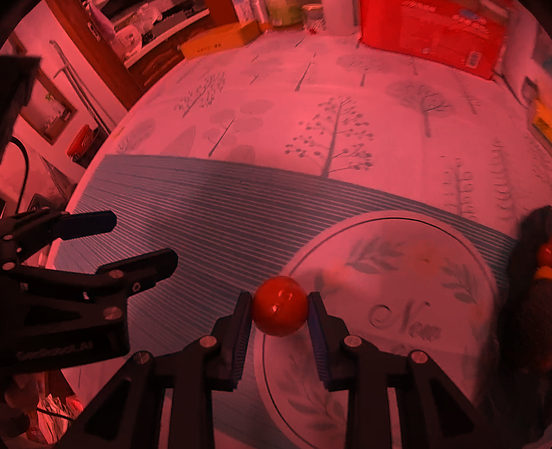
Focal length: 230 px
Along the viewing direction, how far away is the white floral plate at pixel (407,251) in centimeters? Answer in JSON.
{"result_cm": 14.5}

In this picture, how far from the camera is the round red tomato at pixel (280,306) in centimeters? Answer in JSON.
{"result_cm": 10.6}

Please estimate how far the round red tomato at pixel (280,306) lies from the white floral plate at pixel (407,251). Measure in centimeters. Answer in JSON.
{"result_cm": 10.4}

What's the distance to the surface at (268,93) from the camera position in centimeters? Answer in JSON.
{"result_cm": 26.1}

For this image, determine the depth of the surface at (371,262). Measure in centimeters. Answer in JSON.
{"result_cm": 14.8}

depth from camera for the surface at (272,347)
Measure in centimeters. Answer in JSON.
{"result_cm": 13.9}

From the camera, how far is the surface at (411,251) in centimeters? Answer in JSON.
{"result_cm": 14.4}

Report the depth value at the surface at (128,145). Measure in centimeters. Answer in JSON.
{"result_cm": 30.2}

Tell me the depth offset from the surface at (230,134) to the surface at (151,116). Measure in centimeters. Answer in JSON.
{"result_cm": 8.5}

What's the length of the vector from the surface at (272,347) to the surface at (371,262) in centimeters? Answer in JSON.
{"result_cm": 9.1}

